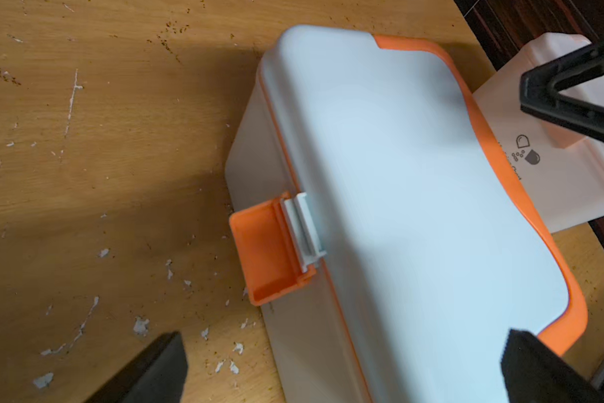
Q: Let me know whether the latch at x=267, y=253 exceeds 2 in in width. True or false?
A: False
